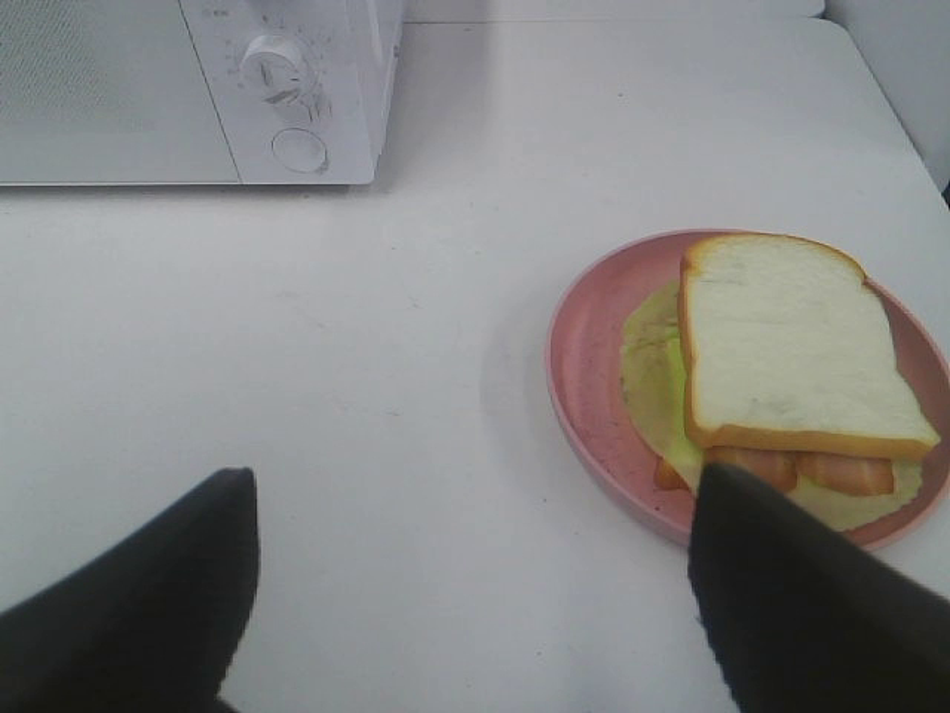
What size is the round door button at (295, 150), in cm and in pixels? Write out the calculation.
Actual span ≈ 3.6 cm
Edges: (272, 150), (325, 150)
Span in the image = 325 − 272 = 53 px
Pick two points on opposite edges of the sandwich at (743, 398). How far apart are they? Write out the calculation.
Actual span ≈ 13.3 cm
Edges: (646, 440), (891, 336)
Span in the image = √((891 − 646)² + (440 − 336)²) = 266 px
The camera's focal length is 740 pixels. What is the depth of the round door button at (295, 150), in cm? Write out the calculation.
Distance from the camera = focal length × actual span ÷ span in the image = 740 × 3.6 ÷ 53 = 50.3 cm
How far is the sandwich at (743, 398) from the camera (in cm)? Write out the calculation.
Distance from the camera = focal length × actual span ÷ span in the image = 740 × 13.3 ÷ 266 = 37.0 cm
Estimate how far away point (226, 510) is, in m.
0.104
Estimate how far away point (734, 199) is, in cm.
52.9
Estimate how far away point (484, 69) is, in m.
0.639
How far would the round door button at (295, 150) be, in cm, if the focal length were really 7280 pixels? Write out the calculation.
Distance from the camera = focal length × actual span ÷ span in the image = 7280 × 3.6 ÷ 53 = 494.5 cm
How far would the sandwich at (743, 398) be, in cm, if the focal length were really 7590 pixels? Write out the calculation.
Distance from the camera = focal length × actual span ÷ span in the image = 7590 × 13.3 ÷ 266 = 379.5 cm
